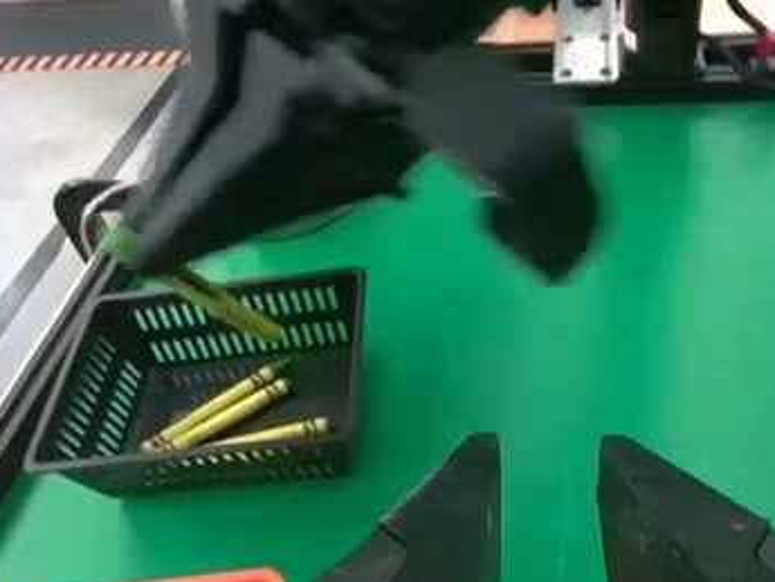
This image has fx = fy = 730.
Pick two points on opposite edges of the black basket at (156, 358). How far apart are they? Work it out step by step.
True size: about 15.4 cm
Edges: (50, 401), (359, 370)
Apparent size = sqrt((359 - 50)^2 + (401 - 370)^2) = 311 px
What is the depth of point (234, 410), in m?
0.39
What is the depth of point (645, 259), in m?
0.45
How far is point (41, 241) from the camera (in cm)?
192.7
